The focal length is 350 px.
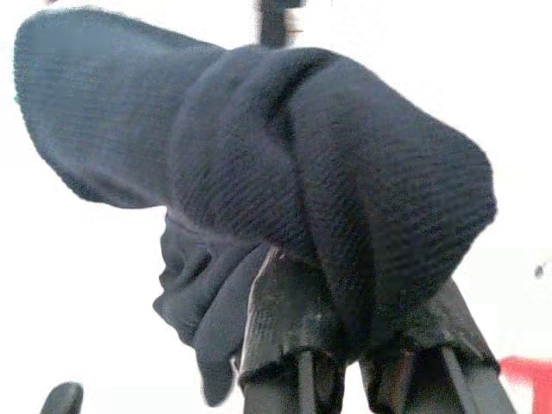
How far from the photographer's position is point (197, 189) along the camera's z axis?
5.9 cm

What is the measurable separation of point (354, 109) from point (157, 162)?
0.04m

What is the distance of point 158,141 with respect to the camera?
0.216 feet

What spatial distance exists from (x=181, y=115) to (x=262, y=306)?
36 millimetres

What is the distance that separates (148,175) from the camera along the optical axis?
0.07 metres

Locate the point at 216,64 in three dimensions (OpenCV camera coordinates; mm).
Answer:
(-11, -26, 66)

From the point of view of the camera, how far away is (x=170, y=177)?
63 mm

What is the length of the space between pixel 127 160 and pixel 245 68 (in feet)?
0.10

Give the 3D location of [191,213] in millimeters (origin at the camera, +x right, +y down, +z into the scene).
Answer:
(-15, 2, 61)

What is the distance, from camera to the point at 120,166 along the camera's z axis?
0.07 meters

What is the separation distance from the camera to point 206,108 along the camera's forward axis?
0.06 metres

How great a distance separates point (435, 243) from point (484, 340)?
2.1 centimetres

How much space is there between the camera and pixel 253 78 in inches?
2.41

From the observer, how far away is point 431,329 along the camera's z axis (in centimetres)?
5.6

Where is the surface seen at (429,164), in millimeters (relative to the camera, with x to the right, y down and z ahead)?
(24, -6, 52)

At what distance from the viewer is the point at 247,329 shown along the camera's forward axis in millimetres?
58
